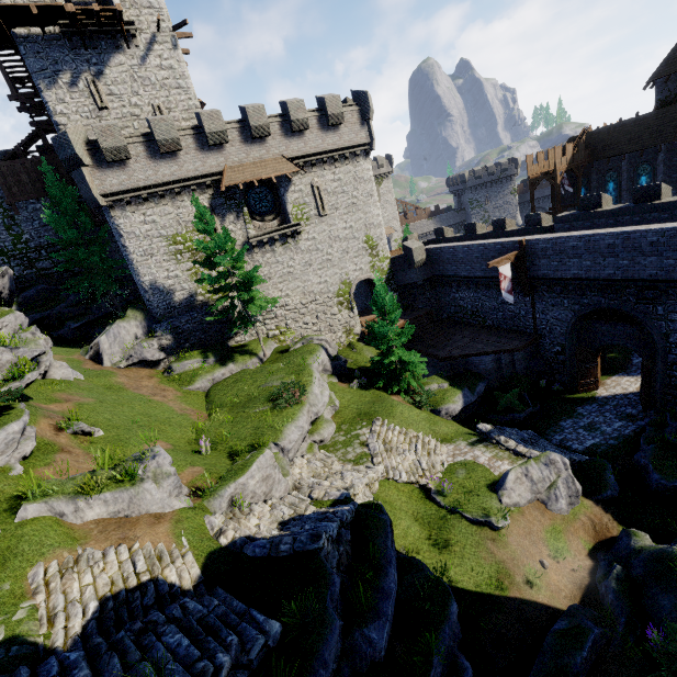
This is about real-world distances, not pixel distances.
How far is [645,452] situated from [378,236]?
74.5 feet

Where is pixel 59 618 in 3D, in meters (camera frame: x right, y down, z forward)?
(-5.14, 5.16, 6.39)

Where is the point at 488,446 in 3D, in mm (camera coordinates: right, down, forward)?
(7858, 5622, 18379)

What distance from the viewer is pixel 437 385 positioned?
23529 millimetres

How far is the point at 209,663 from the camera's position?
562 centimetres

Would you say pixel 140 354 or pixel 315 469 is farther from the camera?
pixel 140 354

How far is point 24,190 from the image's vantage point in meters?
29.0

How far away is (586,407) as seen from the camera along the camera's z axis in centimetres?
2295

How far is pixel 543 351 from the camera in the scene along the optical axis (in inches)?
1024

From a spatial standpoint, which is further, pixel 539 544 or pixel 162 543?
pixel 539 544

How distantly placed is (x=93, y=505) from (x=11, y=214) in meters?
32.2

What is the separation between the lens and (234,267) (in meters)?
22.3

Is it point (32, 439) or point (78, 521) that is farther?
point (32, 439)

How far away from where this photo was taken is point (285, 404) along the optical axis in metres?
17.2

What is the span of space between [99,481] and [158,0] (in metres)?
32.5

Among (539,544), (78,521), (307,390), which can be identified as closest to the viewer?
(78,521)

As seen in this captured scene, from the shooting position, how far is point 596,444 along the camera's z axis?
63.3 feet

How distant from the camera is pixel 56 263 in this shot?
101 ft

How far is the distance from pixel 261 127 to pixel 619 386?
30.1 m

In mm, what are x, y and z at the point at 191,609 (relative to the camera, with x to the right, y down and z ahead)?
(-2999, 5526, 7094)

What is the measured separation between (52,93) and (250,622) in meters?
32.2

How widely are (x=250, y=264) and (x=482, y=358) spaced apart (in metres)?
18.1

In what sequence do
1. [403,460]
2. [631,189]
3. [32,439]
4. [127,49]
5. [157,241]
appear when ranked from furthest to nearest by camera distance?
[631,189], [127,49], [157,241], [403,460], [32,439]
